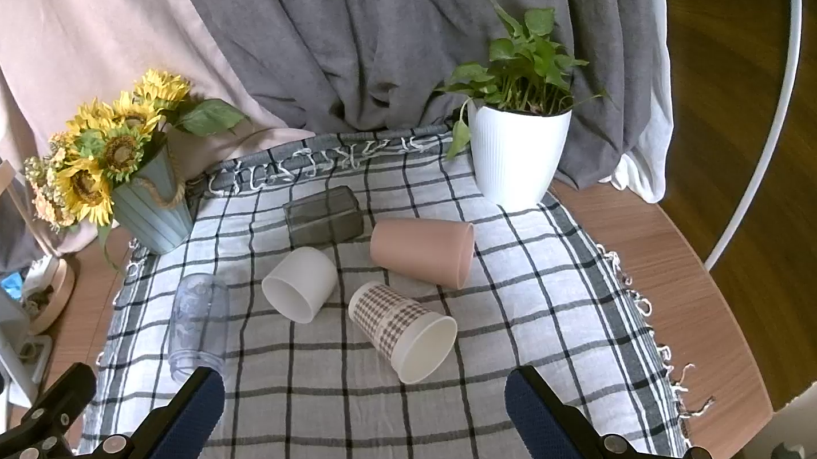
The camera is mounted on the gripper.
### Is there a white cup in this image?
Yes

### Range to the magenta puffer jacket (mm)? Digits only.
Not found

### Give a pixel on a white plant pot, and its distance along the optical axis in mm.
(520, 157), 387 mm

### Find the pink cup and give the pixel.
(423, 245)

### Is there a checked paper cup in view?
Yes

